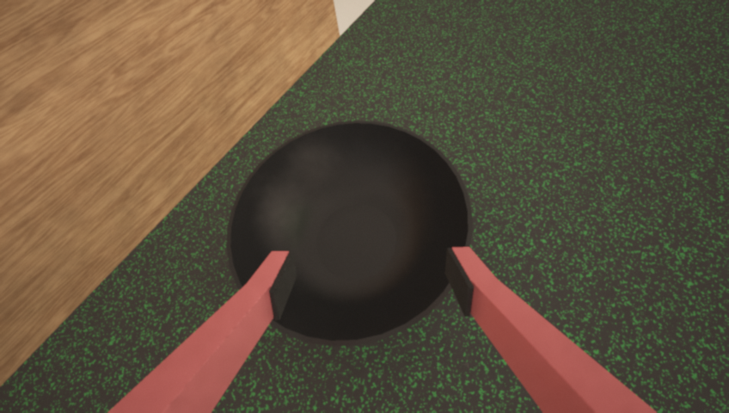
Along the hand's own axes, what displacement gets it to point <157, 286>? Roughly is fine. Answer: Roughly 20cm to the left, 9cm down and 10cm forward.
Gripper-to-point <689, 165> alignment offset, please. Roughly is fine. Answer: Move 30cm to the right and 1cm up to align with point <689, 165>.
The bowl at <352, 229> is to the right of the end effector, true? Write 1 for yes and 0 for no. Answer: 0
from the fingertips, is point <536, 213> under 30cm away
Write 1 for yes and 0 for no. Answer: 1
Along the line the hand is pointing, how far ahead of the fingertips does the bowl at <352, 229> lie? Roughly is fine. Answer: 12cm or so.
